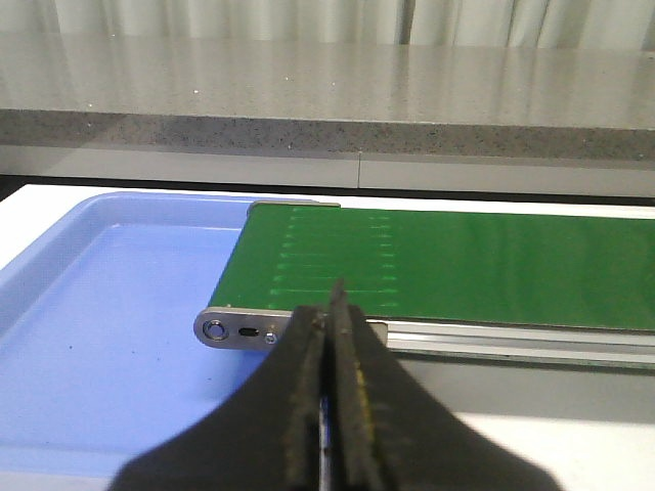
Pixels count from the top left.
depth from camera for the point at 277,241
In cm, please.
37.9 centimetres
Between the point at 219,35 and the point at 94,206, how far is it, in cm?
69.6 centimetres
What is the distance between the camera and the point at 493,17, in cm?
107.8 centimetres
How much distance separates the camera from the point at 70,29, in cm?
108.0 centimetres
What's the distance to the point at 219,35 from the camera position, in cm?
109.1 centimetres
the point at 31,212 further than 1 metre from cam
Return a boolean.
False
